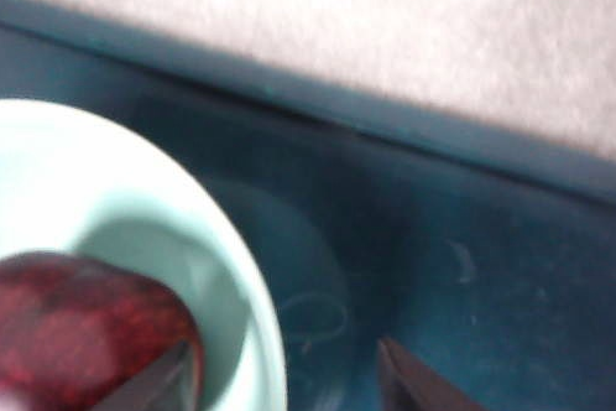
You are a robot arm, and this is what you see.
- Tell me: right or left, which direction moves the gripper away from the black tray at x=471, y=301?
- Left
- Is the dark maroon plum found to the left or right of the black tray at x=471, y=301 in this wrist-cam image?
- Left
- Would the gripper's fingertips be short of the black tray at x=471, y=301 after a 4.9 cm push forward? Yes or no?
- No
